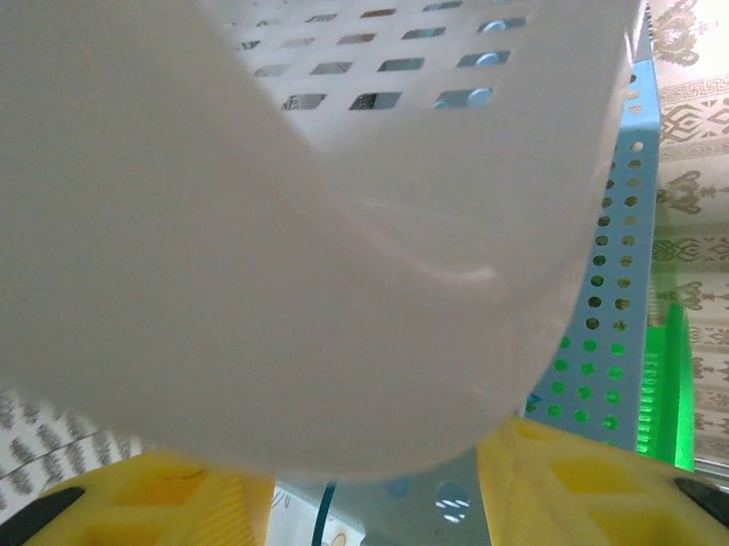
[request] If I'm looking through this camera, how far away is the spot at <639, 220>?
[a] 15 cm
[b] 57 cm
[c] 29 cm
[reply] [c] 29 cm
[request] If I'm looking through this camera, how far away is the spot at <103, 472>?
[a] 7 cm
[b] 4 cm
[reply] [a] 7 cm
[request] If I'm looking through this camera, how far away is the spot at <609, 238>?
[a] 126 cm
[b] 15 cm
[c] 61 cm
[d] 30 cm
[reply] [d] 30 cm
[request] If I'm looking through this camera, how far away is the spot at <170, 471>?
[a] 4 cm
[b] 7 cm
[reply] [b] 7 cm
